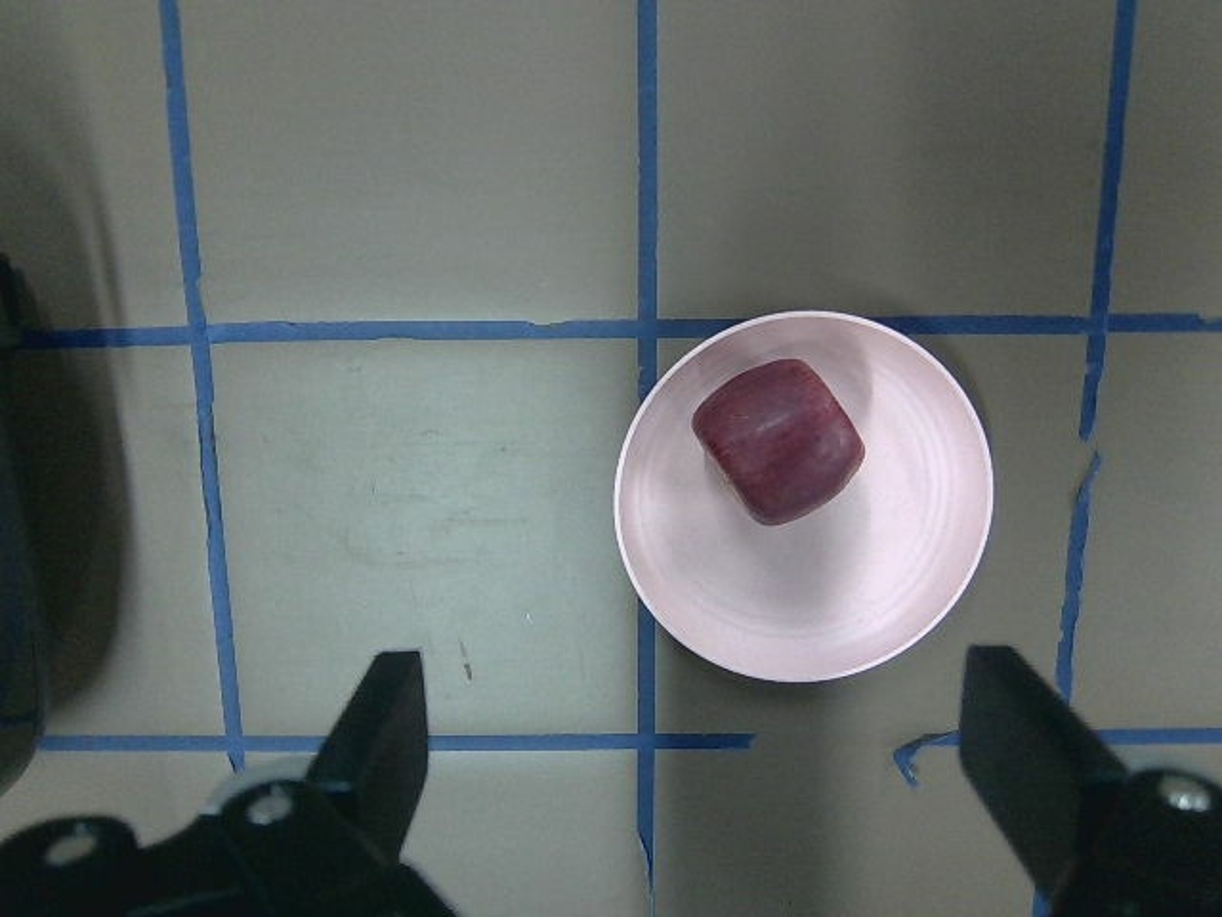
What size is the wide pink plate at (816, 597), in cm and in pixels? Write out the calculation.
Physical size ≈ 19.4 cm
Opposite edges: (615, 496), (991, 496)
Size in pixels = 991 - 615 = 376 px
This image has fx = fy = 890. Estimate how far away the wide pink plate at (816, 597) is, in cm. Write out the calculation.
Distance = focal length × physical size / size in pixels = 890 × 19.4 / 376 = 45.9 cm
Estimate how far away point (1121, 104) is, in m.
0.452
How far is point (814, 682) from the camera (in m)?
0.509
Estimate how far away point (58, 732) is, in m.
0.513
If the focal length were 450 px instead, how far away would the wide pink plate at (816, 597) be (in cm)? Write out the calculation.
Distance = focal length × physical size / size in pixels = 450 × 19.4 / 376 = 23.2 cm
